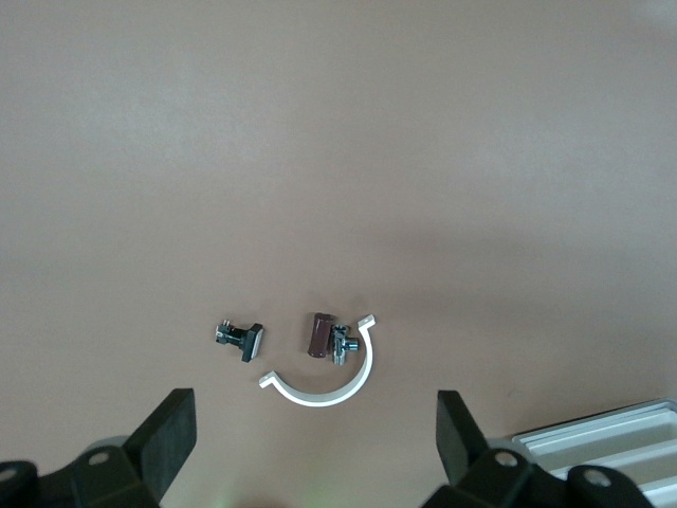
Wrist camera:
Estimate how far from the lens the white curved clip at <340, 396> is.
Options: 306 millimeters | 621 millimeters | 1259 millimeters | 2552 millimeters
621 millimeters
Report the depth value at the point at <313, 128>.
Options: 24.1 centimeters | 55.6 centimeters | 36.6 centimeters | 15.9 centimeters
55.6 centimeters
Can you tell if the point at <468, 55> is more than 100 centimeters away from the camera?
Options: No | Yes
No
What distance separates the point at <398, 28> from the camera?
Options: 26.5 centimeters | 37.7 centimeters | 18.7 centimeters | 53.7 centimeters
53.7 centimeters
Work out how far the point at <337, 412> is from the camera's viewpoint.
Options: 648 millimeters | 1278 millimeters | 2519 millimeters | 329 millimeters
648 millimeters
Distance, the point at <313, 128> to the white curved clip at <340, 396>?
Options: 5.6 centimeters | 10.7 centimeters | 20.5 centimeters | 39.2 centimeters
39.2 centimeters
